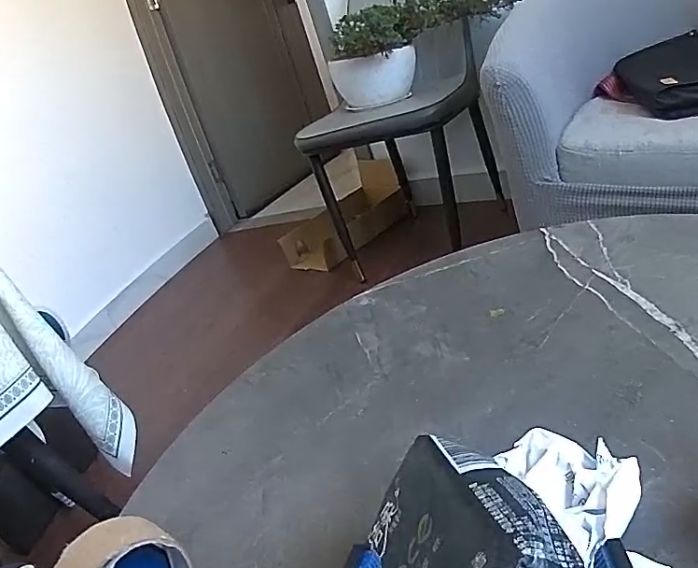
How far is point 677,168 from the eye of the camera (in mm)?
834

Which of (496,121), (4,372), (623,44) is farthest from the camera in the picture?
(623,44)

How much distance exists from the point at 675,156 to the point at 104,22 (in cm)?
209.1

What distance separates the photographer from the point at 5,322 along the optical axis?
60.1cm

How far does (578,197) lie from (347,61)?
683 mm

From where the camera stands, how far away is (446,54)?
143.4cm

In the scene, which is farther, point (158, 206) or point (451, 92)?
point (158, 206)

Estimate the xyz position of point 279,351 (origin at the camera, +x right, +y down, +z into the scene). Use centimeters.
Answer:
(-3.9, 3.7, 32.1)

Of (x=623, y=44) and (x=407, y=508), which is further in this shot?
(x=623, y=44)

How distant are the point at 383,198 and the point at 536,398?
1.689 metres

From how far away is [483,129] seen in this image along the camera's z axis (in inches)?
60.99

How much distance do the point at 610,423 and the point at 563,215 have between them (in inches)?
34.24

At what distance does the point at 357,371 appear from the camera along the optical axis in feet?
0.906

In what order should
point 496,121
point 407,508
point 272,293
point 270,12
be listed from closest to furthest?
point 407,508, point 496,121, point 272,293, point 270,12

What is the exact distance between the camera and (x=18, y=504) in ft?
3.662

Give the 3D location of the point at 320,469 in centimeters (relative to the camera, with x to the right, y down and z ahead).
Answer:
(-1.3, 7.5, 22.6)

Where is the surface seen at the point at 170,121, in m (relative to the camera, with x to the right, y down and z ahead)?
(-0.776, -0.701, 2.296)

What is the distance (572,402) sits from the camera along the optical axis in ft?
0.678

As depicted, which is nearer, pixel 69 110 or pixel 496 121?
pixel 496 121

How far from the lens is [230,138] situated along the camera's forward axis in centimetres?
248.7

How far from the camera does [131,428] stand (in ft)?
2.264

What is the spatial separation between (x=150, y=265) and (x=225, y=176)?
523 mm

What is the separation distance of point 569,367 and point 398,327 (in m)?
0.100
